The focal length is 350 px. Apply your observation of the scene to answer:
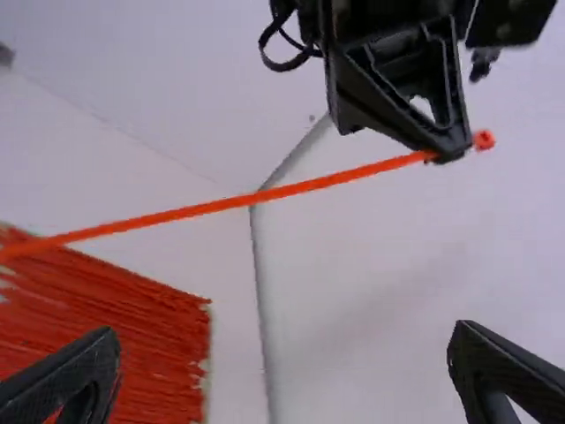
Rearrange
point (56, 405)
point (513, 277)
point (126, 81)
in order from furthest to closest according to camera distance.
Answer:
point (126, 81)
point (513, 277)
point (56, 405)

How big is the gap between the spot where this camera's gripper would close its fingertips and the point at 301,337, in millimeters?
559

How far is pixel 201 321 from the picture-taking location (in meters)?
0.596

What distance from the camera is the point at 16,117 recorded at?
24.63 inches

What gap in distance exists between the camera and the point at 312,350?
58.9 cm

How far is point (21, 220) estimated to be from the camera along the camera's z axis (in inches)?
19.70

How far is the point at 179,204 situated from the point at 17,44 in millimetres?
444

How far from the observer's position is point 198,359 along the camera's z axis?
1.782 feet

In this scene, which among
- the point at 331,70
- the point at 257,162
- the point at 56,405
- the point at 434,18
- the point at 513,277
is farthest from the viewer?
the point at 257,162

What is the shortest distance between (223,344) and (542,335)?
46.0 cm

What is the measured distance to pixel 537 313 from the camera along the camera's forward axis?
0.370 meters

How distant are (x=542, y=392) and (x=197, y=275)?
65.3 centimetres

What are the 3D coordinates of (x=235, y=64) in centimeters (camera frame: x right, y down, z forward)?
(-10.8, -33.7, 77.0)

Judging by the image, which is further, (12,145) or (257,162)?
(257,162)

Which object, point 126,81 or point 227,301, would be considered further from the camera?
point 126,81

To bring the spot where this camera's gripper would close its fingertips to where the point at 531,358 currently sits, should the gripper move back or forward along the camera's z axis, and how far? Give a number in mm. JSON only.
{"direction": "back", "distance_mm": 25}

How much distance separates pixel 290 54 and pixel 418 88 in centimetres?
64.3

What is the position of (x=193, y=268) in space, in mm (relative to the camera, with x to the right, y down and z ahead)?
(-176, 104, 679)

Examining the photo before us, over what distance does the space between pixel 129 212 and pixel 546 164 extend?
2.193ft

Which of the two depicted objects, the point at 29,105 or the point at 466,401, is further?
the point at 29,105

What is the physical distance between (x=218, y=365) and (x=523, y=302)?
1.460 ft

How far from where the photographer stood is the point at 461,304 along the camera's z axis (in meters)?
0.436

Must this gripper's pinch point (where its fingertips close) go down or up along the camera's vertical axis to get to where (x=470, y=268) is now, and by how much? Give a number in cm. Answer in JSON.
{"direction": "down", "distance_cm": 3.4}

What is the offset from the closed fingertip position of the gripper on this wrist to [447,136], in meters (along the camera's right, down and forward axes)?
(0.080, -0.074, 0.074)

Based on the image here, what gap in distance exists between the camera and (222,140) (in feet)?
2.884

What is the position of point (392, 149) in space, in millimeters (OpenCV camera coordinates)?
(211, -128, 669)

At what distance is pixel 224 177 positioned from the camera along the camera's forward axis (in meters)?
0.946
